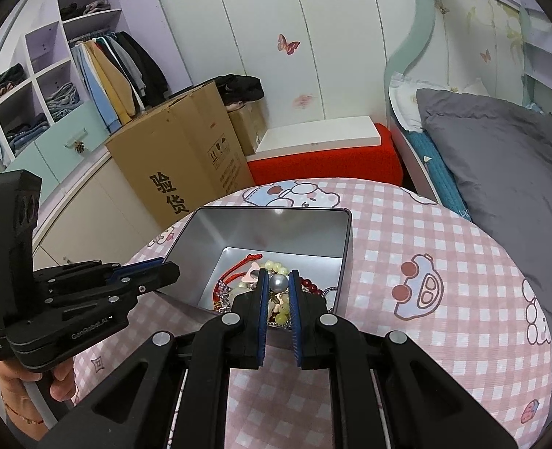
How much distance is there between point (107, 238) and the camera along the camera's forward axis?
76.7 centimetres

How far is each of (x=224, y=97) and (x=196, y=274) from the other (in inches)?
37.83

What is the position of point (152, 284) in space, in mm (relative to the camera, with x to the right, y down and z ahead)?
(-88, 43, 140)

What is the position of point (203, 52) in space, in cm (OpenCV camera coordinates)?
(-42.0, -98.5, 97.2)

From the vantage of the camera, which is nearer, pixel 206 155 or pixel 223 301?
pixel 223 301

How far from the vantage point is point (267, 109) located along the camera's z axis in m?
1.219

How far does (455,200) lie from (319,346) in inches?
27.86

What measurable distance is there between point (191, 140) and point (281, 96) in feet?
2.395

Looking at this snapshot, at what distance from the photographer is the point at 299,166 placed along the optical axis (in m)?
1.060

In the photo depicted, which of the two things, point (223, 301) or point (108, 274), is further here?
point (223, 301)

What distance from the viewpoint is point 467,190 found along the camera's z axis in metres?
0.484

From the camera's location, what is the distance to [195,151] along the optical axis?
2.267ft

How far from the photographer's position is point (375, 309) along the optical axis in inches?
6.41

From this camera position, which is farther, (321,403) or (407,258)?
(407,258)

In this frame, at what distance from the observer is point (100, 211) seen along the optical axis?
0.729 metres

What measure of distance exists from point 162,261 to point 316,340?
15.0 centimetres

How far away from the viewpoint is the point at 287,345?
146mm

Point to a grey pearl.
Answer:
(279, 282)
